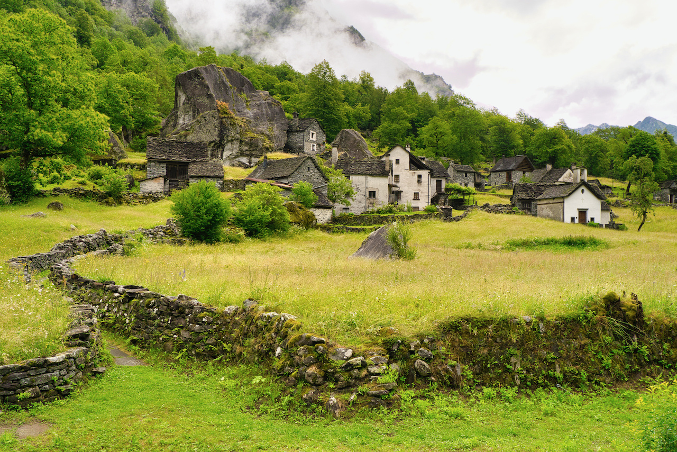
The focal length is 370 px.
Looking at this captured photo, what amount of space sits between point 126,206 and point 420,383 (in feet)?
123

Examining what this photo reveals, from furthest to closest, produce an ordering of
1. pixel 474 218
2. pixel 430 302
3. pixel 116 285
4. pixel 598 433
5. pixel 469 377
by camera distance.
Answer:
pixel 474 218, pixel 116 285, pixel 430 302, pixel 469 377, pixel 598 433

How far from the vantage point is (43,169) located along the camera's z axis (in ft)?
98.2

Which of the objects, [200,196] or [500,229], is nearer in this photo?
[200,196]

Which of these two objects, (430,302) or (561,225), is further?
(561,225)

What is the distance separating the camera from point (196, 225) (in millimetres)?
26938

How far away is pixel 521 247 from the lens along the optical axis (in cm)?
3159

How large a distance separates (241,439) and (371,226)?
38.4m

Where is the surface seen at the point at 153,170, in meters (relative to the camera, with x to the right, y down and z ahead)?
(-23.71, -7.16, 47.78)

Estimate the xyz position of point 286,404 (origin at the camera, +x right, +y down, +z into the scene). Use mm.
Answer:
(-973, 3367, 7027)

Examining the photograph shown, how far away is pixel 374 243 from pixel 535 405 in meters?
15.6

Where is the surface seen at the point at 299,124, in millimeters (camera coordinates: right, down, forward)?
(-8341, -21846, 79938)

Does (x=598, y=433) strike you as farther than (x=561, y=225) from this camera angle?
No

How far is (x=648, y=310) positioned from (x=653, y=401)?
4.04 metres

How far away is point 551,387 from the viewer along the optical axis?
771cm

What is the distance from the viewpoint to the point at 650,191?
4522 centimetres

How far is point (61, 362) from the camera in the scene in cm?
759

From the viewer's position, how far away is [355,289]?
10875mm

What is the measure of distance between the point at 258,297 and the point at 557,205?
48.9 m

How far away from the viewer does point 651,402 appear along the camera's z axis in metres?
6.52

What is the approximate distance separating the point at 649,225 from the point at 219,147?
2580 inches

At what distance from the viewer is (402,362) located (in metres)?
7.48

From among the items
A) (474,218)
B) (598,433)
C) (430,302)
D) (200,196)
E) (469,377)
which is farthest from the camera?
(474,218)
